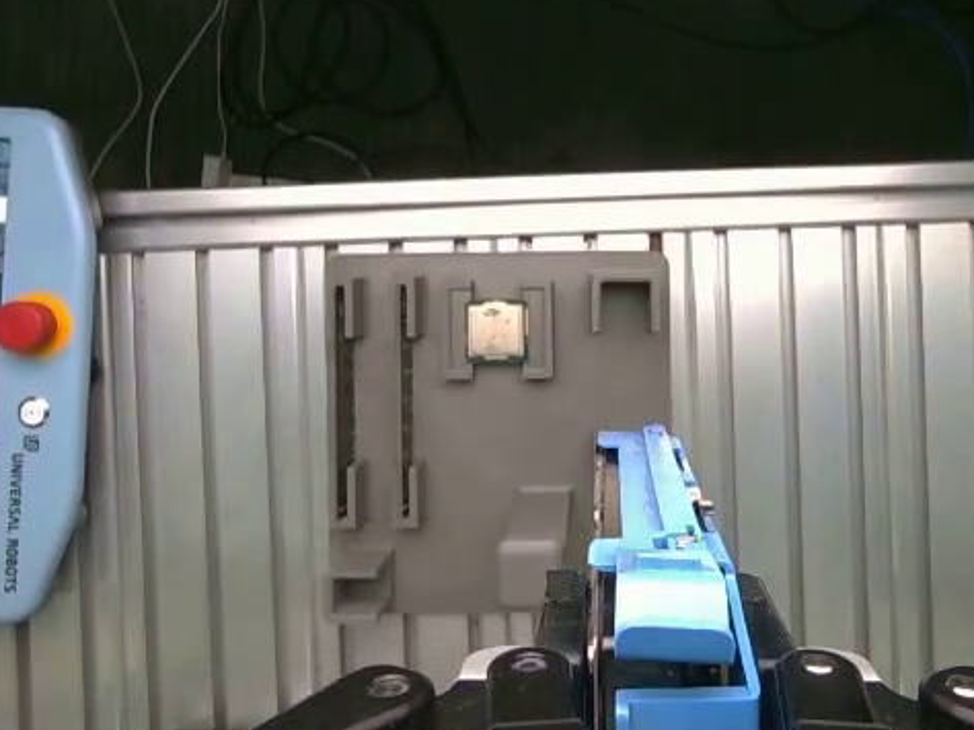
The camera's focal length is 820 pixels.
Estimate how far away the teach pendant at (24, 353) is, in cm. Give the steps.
Physical span ~ 29.0 cm
Opposite edges: (24, 110), (24, 619)
Span in the image = 619 - 110 = 509 px
Distance from the camera = focal length * physical span / span in the image = 820 * 29.0 / 509 = 46.7 cm
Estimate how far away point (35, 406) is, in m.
0.46
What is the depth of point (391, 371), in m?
0.48
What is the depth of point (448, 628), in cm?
49.3
